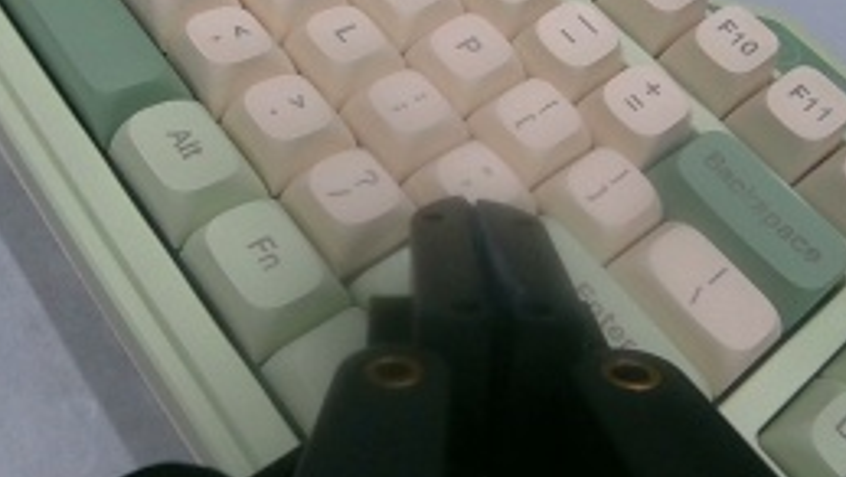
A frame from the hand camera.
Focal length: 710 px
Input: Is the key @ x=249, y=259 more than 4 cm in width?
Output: Nope.
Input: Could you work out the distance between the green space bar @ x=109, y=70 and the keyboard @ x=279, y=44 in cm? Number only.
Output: 3.1
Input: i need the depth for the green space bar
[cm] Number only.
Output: 11.9
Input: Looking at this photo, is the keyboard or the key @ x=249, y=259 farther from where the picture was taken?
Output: keyboard
